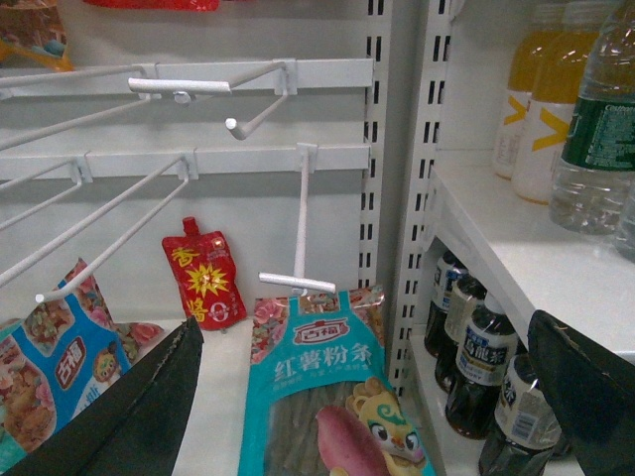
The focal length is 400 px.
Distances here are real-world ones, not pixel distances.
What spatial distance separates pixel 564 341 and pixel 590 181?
0.320 m

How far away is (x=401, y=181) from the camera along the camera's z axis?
1.885 ft

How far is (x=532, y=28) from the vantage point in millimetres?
426

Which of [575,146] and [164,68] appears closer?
[575,146]

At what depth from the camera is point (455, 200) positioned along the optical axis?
0.435 m

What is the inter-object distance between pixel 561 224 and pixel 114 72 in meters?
0.479

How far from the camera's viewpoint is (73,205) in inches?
20.39

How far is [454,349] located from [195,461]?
34.3 centimetres

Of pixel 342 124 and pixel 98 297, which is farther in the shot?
pixel 342 124

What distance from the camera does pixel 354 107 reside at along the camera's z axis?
0.492 metres

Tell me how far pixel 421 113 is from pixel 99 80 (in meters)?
0.372

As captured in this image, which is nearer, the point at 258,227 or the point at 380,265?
the point at 258,227

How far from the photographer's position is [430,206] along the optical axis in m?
0.543

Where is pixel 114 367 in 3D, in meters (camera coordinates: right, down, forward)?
(-0.209, 0.119, 0.394)

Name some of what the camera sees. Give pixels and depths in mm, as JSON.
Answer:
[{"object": "blue snack bag", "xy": [327, 407], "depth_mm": 428}, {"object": "small red pouch", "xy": [202, 282], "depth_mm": 579}]

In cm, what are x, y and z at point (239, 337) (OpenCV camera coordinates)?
(-12.8, 13.4, 59.4)

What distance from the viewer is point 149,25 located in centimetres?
42.1

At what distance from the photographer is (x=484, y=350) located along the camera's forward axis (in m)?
0.436
